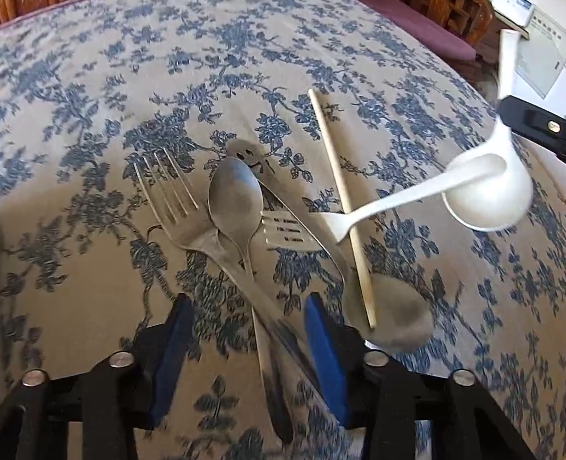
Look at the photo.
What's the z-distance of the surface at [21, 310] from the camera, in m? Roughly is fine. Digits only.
0.11
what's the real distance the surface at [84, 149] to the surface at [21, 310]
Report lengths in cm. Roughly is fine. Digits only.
12
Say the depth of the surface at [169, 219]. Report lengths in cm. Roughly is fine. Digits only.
16
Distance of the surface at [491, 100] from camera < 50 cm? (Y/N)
N.
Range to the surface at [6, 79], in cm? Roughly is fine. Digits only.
21
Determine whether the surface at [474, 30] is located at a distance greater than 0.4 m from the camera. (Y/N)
Y.
